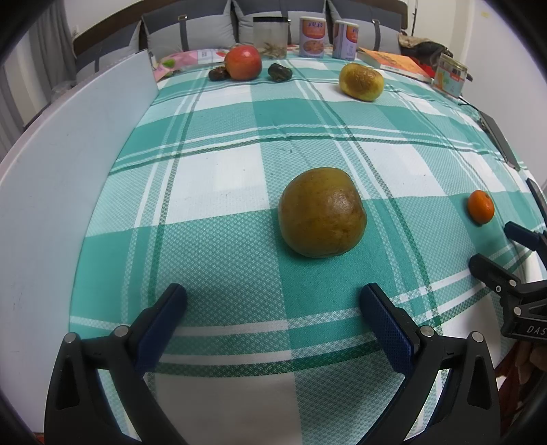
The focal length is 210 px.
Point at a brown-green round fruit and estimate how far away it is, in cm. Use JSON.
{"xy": [322, 212], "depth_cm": 9.2}
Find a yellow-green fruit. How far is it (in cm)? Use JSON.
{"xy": [360, 82], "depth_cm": 21.7}
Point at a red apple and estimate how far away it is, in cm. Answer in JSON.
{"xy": [243, 62], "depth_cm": 25.2}
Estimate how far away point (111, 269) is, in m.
0.118
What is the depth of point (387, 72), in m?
0.373
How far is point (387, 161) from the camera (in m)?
0.168
